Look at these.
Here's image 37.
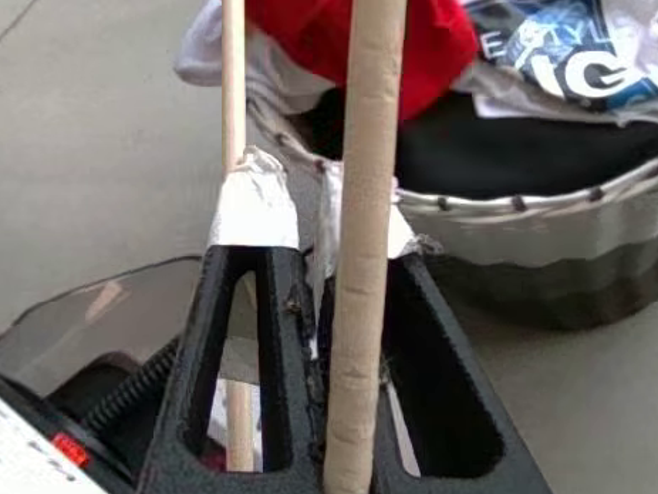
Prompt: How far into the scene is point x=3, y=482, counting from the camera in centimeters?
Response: Roughly 32.1 cm.

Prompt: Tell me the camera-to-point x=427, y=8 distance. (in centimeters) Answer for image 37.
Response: Roughly 57.0 cm.

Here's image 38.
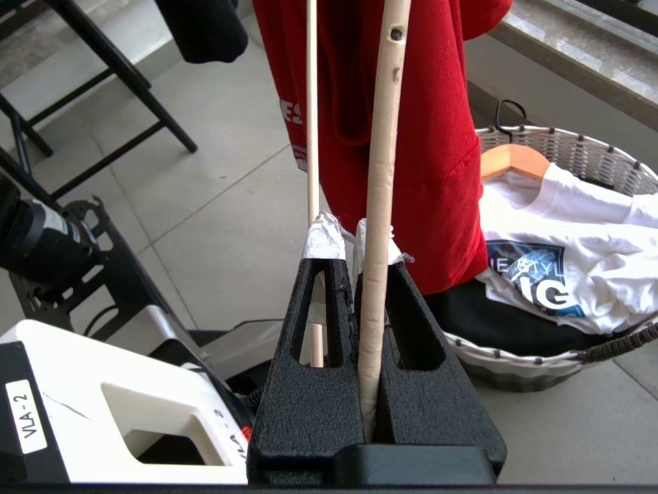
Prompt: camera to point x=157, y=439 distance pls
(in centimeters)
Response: Roughly 40.8 cm.

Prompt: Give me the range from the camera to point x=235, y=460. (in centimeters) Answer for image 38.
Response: Roughly 38.3 cm.

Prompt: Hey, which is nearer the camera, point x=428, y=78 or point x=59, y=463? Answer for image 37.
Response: Point x=59, y=463.

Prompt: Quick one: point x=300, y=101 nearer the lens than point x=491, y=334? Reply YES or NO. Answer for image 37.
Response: YES.

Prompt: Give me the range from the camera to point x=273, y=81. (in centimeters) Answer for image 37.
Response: Roughly 66.5 cm.

